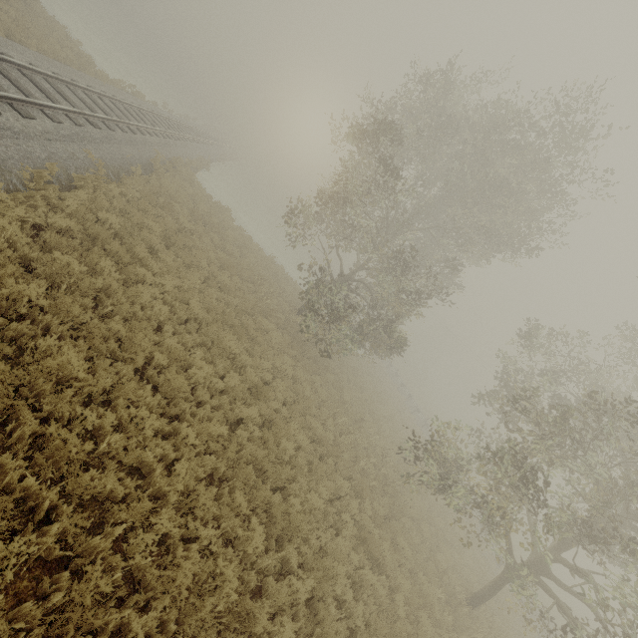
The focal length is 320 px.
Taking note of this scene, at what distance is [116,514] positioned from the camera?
4785 mm

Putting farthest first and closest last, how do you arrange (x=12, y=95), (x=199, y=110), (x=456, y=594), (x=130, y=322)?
(x=199, y=110), (x=456, y=594), (x=12, y=95), (x=130, y=322)

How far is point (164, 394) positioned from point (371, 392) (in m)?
18.2

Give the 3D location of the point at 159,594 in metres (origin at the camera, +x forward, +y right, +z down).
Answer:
(4.49, -2.24, 3.88)

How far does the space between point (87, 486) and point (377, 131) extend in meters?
14.4

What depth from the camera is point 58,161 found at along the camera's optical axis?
9.04 m

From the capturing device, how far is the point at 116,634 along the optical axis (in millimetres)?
4055

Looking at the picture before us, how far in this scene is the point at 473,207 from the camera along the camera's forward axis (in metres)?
16.4

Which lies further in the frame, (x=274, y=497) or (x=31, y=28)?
(x=31, y=28)

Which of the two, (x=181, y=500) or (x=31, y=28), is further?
(x=31, y=28)

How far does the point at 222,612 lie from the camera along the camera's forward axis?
5.02 meters

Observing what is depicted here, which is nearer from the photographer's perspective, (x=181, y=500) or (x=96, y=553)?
(x=96, y=553)

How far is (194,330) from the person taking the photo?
956 cm

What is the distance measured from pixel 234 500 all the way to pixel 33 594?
329 centimetres

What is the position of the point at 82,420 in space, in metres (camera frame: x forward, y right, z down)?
(5.45, -4.05, 1.73)

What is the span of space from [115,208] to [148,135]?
1056 centimetres

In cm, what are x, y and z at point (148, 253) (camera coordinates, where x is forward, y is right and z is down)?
(1055, -566, -216)

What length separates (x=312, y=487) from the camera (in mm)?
9445

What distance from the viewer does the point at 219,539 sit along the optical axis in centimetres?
594

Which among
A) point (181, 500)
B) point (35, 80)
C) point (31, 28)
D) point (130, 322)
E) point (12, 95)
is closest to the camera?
point (181, 500)

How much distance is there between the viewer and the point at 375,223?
16.9 meters
